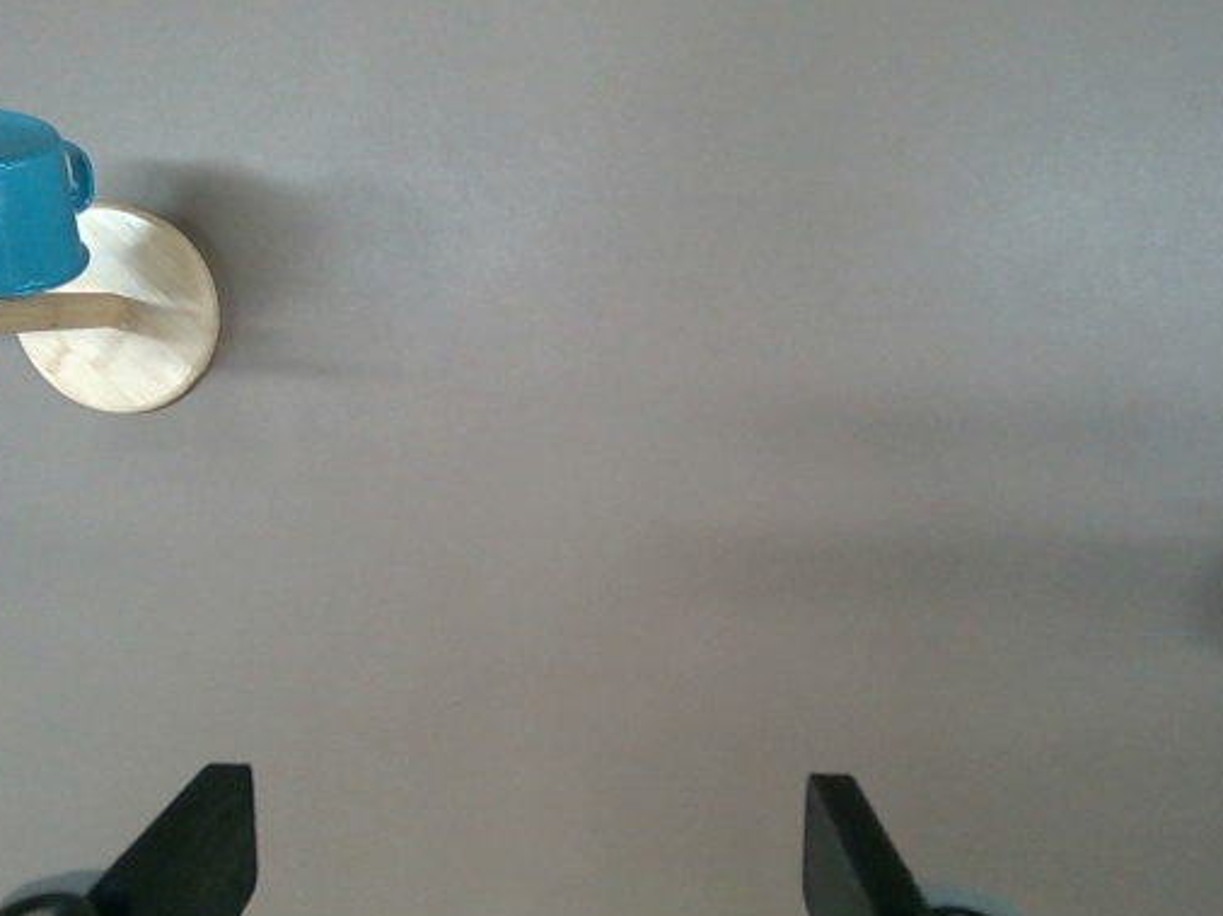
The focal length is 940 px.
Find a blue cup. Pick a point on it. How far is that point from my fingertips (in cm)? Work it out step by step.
Where the fingertips would meet: pixel (531, 826), depth: about 16.4 cm
Blue cup: pixel (6, 184), depth: about 44.1 cm
Ahead = object depth - fingertip depth = 44.1 - 16.4 = 27.7 cm
Right of the fingertips: about -26.7 cm
Down from the fingertips: about -19.9 cm
Straight-line distance = sqrt(ahead^2 + right^2 + down^2) = sqrt(27.7^2 + (-26.7)^2 + (-19.9)^2) = 43.3 cm
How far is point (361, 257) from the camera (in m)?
0.59
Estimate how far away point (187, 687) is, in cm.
64.8
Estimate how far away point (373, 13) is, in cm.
56.5
